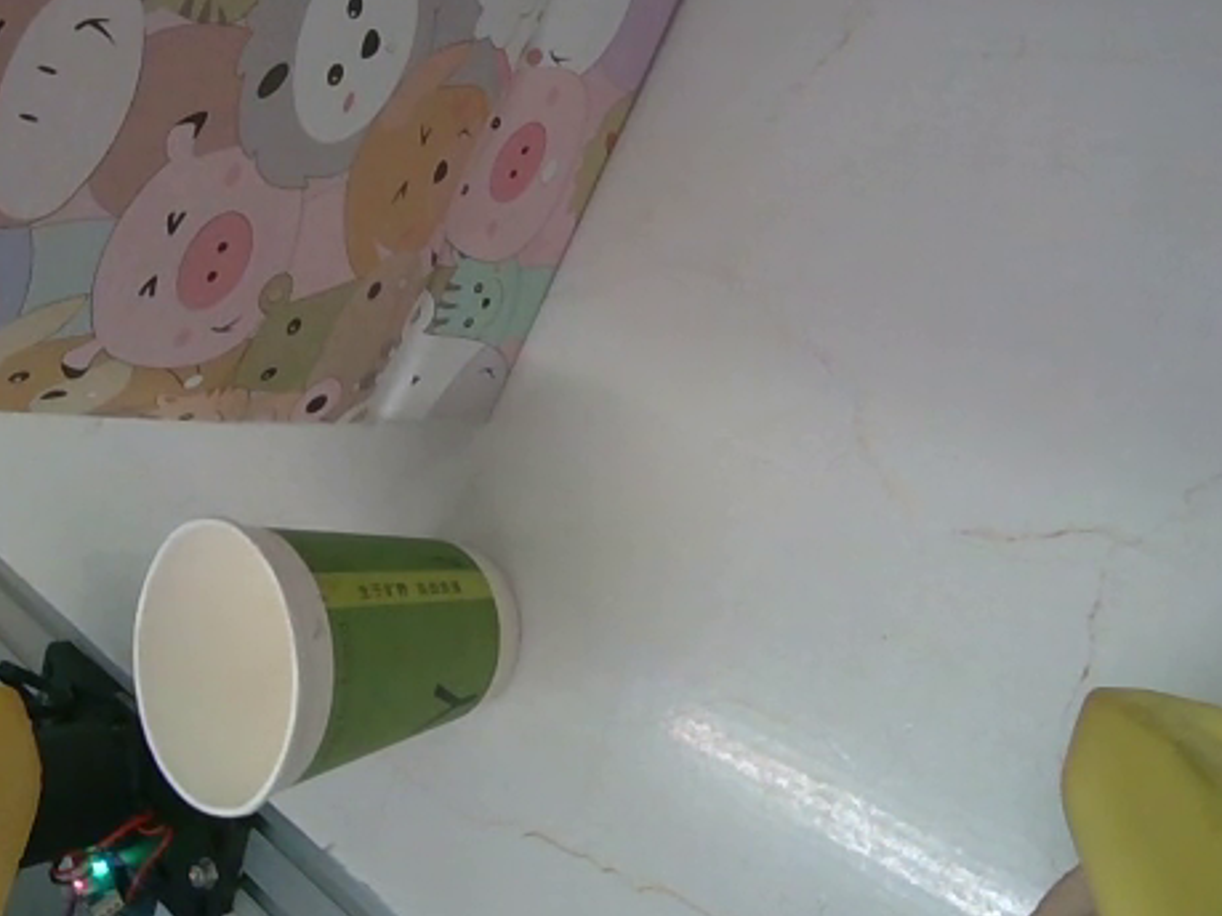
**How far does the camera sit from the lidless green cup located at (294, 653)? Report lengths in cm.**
28.9 centimeters

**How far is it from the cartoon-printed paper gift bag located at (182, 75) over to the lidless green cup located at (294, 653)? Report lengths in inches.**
6.1 inches

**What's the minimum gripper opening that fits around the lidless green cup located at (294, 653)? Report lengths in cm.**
7.2 centimeters

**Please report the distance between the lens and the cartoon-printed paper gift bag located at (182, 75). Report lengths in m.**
0.229 meters

